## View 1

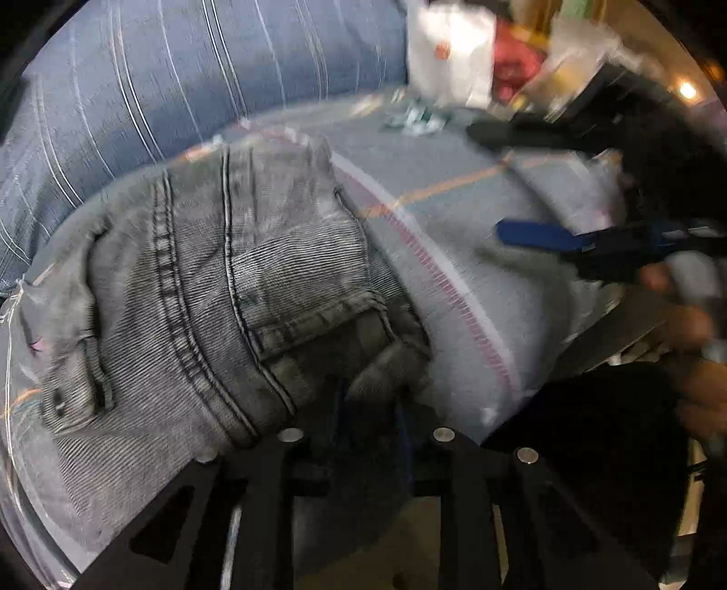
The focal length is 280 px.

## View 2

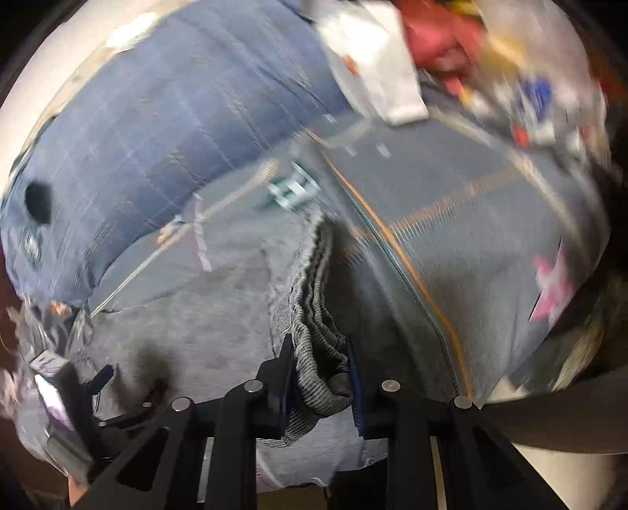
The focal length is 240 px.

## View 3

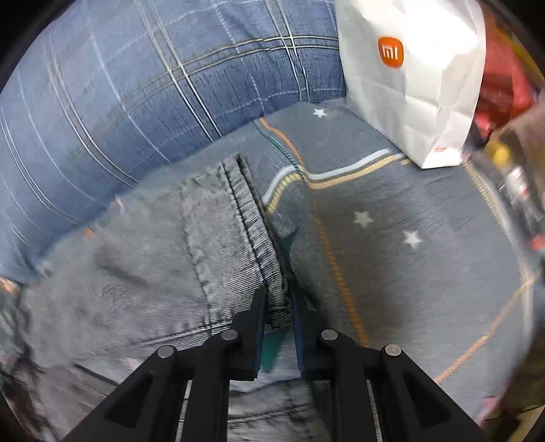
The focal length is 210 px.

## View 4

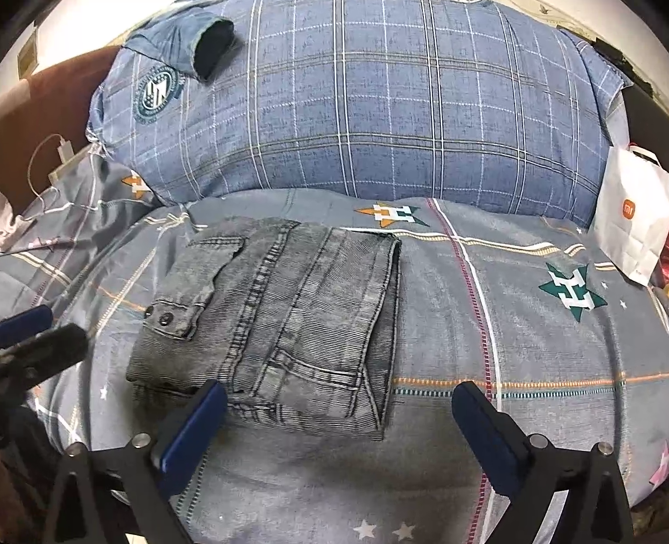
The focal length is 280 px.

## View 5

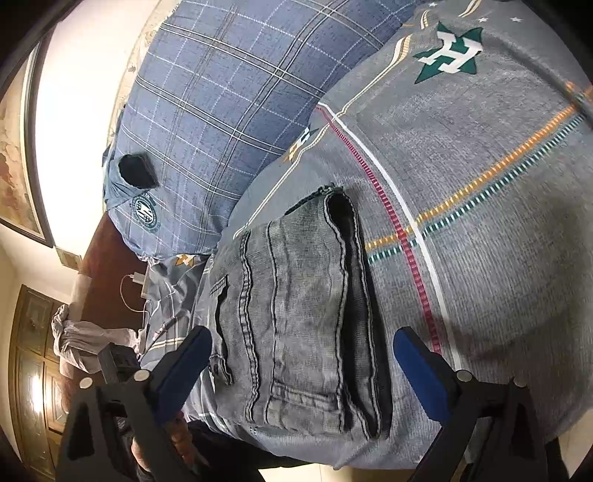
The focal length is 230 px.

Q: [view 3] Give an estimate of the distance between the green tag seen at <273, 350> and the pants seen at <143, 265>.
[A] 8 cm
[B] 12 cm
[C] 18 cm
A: [B]
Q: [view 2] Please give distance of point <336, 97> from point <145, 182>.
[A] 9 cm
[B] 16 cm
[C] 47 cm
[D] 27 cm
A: [C]
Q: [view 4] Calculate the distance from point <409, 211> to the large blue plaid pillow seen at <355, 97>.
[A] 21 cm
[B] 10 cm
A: [A]
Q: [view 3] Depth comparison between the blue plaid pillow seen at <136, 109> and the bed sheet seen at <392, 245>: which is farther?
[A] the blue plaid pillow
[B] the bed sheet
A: [A]
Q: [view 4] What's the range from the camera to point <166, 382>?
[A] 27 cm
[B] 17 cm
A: [B]
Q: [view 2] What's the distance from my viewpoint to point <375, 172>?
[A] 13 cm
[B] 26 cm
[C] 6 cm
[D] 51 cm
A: [B]
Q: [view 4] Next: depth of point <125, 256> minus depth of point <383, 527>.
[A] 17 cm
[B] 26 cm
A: [B]
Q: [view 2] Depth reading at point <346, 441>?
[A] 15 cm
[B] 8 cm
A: [A]
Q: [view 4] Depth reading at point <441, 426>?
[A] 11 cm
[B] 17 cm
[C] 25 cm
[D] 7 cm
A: [B]
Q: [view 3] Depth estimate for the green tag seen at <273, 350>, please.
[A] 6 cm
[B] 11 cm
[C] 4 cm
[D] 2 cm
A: [B]
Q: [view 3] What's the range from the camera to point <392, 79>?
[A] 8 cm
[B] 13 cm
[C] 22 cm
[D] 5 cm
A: [B]
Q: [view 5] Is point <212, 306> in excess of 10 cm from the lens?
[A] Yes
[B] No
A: [A]
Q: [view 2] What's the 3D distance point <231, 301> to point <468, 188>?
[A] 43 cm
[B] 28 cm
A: [B]
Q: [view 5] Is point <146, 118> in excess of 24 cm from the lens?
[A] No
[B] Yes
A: [B]
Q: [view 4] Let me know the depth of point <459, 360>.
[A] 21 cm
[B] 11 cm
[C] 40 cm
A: [A]
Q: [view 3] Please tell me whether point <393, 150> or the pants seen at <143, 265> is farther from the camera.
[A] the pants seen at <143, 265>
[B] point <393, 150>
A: [B]
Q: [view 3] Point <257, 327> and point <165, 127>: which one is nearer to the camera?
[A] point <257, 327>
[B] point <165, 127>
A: [A]
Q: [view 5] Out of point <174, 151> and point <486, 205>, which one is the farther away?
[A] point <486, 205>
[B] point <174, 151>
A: [B]
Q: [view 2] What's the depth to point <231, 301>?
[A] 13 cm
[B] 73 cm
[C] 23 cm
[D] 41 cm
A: [C]
